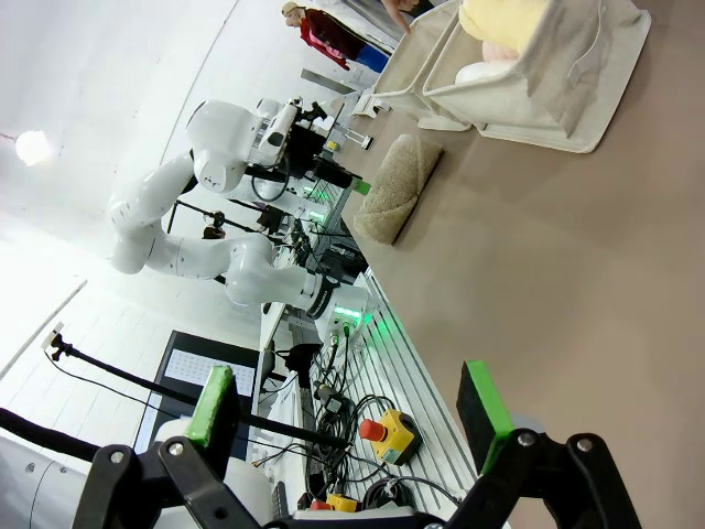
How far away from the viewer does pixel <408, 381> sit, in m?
roughly 0.796 metres
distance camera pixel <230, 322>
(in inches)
roughly 165.4 inches
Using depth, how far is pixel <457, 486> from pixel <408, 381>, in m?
roughly 0.278 metres
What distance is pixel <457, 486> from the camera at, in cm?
roughly 54.2 centimetres
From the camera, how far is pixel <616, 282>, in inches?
roughly 11.4 inches
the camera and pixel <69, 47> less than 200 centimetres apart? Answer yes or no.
no
